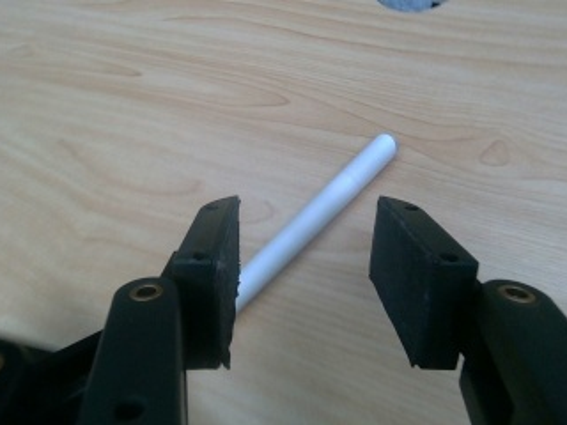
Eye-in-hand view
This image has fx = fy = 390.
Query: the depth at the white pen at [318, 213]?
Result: Around 17.0 centimeters.
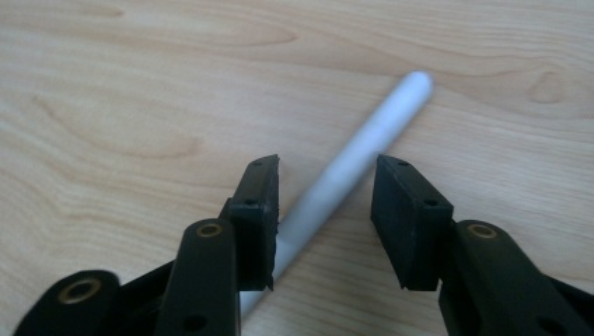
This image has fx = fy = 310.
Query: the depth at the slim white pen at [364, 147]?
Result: Around 11.0 centimeters.
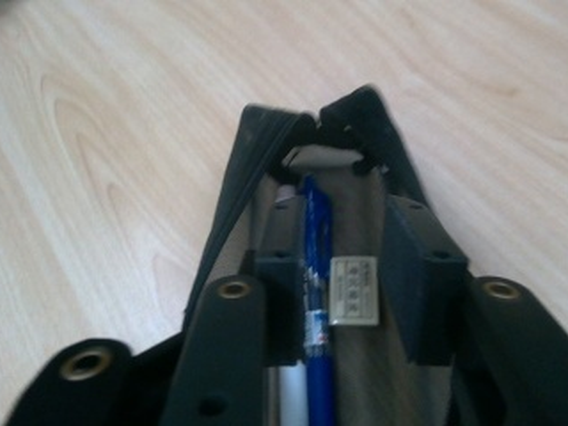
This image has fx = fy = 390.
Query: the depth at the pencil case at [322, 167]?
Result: Around 22.2 centimeters.
